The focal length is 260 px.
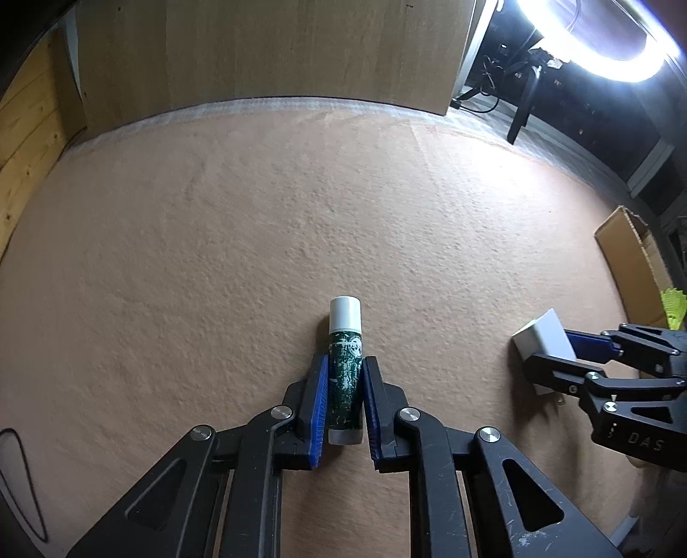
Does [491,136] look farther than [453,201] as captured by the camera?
Yes

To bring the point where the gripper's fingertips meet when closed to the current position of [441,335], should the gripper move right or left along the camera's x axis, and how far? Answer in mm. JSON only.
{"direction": "right", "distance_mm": 52}

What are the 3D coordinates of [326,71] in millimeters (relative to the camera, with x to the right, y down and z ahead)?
(-21, -253, 223)

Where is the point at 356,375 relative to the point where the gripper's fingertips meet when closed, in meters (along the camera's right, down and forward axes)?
(0.005, 0.001, -0.019)

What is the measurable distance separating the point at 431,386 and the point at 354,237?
95 millimetres

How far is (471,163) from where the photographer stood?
22.2 cm

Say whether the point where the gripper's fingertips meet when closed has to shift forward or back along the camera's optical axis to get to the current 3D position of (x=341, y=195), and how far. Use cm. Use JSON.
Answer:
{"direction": "forward", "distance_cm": 4.0}

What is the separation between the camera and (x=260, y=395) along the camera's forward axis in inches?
4.33

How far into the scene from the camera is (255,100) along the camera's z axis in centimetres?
23.3

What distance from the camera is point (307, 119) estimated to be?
0.216 metres

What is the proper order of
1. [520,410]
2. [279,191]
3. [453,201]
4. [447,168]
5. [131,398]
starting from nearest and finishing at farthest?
[131,398], [520,410], [279,191], [453,201], [447,168]

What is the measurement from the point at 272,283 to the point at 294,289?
1.3 centimetres

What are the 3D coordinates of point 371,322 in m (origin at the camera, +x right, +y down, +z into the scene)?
(0.013, 0.015, 0.134)

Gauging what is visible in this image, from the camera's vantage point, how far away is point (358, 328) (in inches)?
4.84

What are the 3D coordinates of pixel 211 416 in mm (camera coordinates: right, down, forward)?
(-62, 57, 102)

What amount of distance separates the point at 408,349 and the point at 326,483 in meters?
0.078

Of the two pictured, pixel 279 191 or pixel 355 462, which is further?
pixel 279 191

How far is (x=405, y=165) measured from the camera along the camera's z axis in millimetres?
199

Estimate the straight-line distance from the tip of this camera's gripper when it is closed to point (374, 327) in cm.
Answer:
2.3

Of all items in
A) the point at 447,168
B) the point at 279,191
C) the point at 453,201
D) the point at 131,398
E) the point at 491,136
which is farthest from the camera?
the point at 491,136

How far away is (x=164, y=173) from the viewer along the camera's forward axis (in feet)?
0.539

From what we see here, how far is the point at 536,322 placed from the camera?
0.415ft

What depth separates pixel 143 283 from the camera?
12.3 cm

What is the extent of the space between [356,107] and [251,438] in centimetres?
31.3

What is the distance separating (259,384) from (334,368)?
36mm

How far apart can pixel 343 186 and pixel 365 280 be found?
0.249 feet

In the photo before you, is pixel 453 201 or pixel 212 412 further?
pixel 453 201
